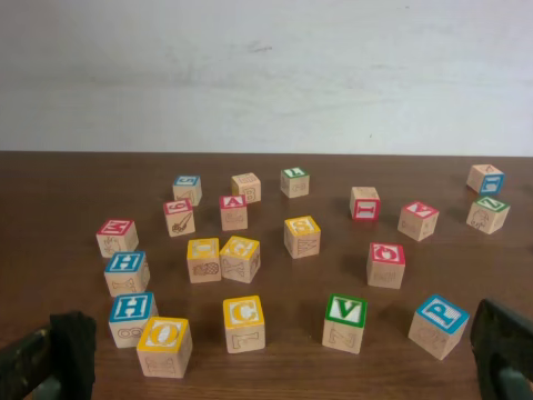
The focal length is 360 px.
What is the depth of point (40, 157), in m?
0.624
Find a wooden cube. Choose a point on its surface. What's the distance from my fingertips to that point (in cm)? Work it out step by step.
Where the fingertips would meet: pixel (270, 328), depth: about 9.5 cm
Wooden cube: pixel (441, 318), depth: about 27.7 cm
Ahead = object depth - fingertip depth = 27.7 - 9.5 = 18.2 cm
Right of the fingertips: about 13.0 cm
Down from the fingertips: about 5.7 cm
Total distance = sqrt(ahead^2 + right^2 + down^2) = sqrt(18.2^2 + 13.0^2 + 5.7^2) = 23.1 cm
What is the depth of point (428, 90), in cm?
56.9
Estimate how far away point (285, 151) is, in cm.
63.0
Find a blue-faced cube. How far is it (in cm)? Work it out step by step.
Position in the image: (134, 306)
Edges: (109, 322), (147, 318)
Size in pixels = sqrt((147 - 109)^2 + (322 - 318)^2) = 38 px
Actual size: about 2.9 cm
Depth = focal length * actual size / size in pixels = 360 * 2.9 / 38 = 27.5 cm
